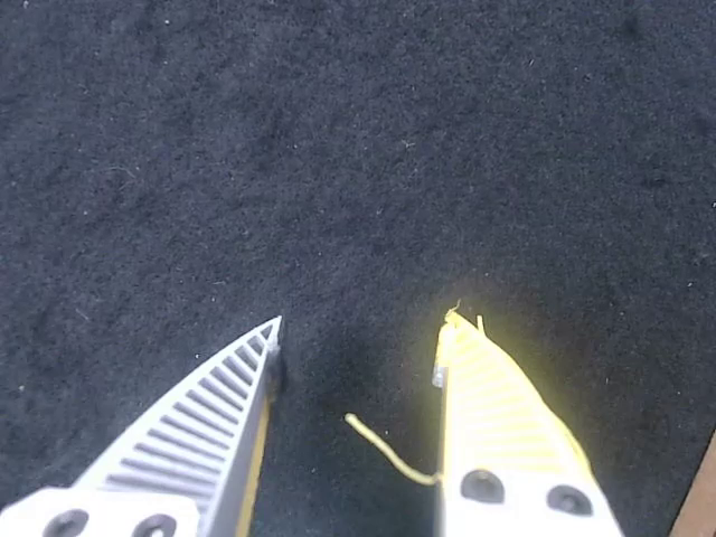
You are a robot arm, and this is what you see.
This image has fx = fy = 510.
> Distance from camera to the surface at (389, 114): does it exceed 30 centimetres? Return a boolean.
False
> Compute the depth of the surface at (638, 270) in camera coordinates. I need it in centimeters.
17.3 centimetres.
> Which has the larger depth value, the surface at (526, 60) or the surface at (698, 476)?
The surface at (526, 60).
